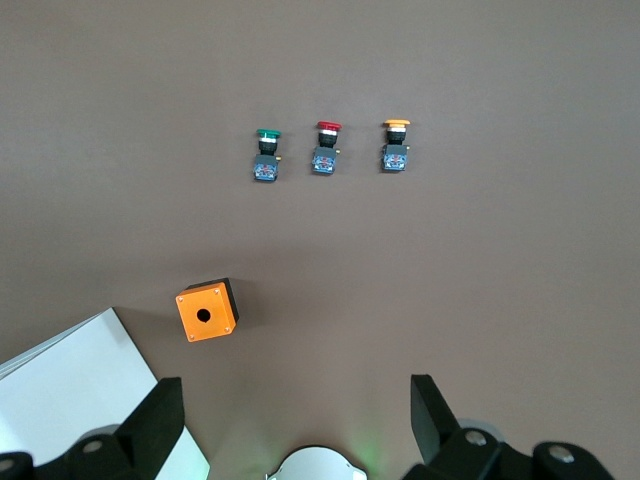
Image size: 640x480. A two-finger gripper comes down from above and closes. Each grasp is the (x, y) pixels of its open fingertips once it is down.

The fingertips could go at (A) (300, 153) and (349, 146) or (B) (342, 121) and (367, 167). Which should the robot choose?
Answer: A

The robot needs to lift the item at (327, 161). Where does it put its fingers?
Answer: [[309, 145], [343, 150]]

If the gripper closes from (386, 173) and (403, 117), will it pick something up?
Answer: Yes

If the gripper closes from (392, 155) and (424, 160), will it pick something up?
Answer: No

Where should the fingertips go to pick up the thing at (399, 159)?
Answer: [[378, 143], [411, 147]]

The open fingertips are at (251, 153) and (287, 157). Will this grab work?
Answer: Yes

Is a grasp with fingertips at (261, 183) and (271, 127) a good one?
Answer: Yes

